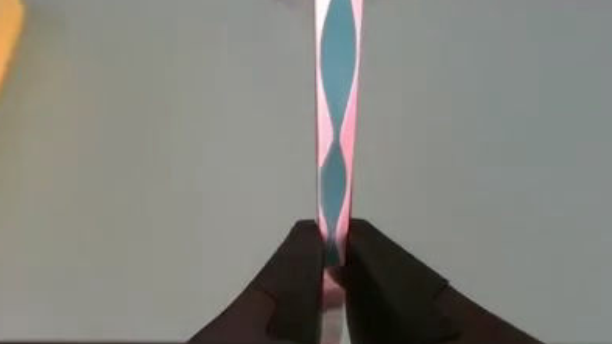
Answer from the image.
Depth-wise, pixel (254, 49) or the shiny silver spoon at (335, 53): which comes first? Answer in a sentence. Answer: Comparing how far pixel (254, 49) and the shiny silver spoon at (335, 53) are from the camera, the nearer is the shiny silver spoon at (335, 53).
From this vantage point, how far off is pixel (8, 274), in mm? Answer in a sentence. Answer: In camera coordinates, pixel (8, 274) has a depth of 219 millimeters.
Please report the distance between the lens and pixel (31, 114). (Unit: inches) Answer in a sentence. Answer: Pixel (31, 114) is at a depth of 10.4 inches.
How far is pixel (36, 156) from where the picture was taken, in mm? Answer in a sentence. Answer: Seen from the camera, pixel (36, 156) lies at a depth of 250 millimeters.
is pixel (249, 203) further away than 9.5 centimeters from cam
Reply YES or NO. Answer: YES
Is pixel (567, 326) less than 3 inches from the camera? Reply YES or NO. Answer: NO
